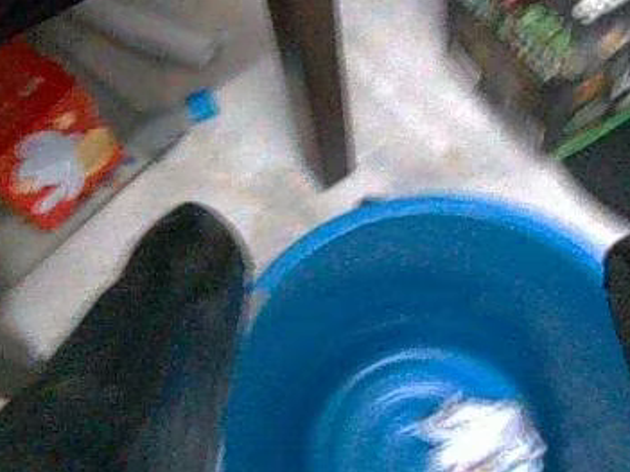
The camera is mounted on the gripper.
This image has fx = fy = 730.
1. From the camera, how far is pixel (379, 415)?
It's about 24.7 inches away.
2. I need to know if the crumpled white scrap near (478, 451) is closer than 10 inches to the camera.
no
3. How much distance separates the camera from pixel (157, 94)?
Somewhere near 31.5 inches.
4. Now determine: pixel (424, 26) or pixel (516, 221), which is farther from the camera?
My answer is pixel (424, 26).
